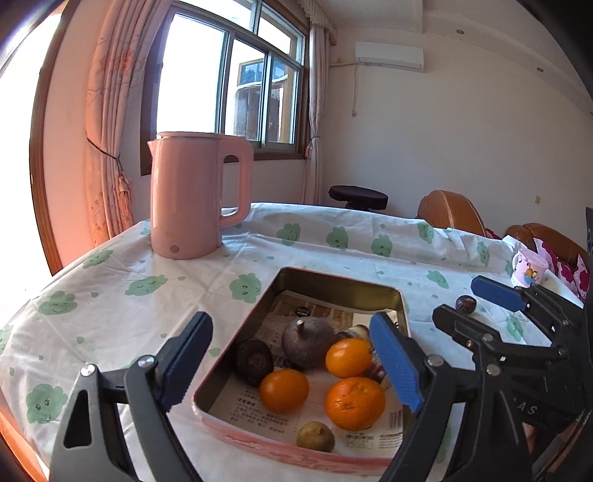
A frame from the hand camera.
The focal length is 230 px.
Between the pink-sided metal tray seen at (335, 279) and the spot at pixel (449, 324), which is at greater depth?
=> The pink-sided metal tray seen at (335, 279).
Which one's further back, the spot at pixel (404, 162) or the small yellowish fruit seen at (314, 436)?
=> The spot at pixel (404, 162).
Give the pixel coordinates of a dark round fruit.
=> (464, 303)
